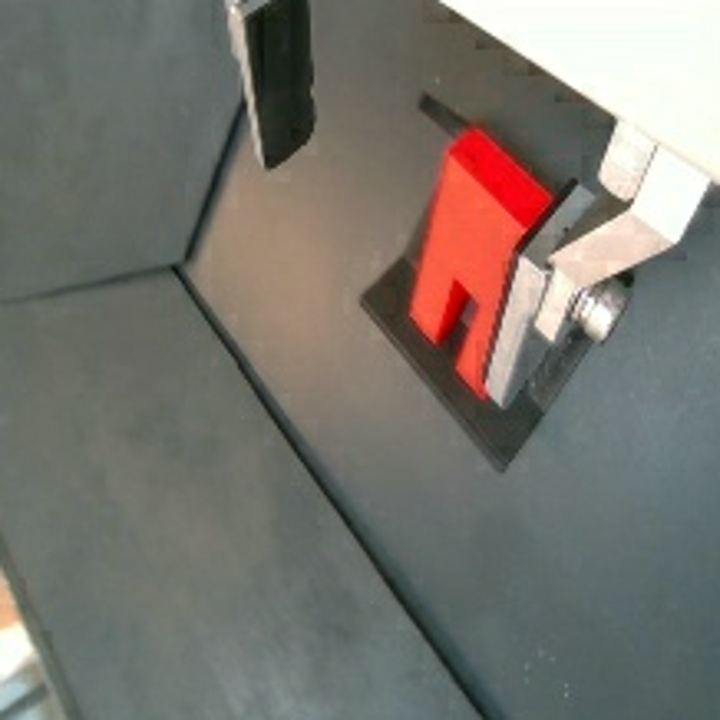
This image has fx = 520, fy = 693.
- Which object has the greater depth, the surface at (536, 348) or the surface at (282, 275)?
= surface at (282, 275)
- Work out how far the surface at (282, 275) is from the surface at (239, 236). (in meters)
= 0.051
- Can you tell how far the surface at (312, 269) is from the camera? (in meters)
= 0.394
- What's the depth to the surface at (401, 229)? (in meters)
= 0.352
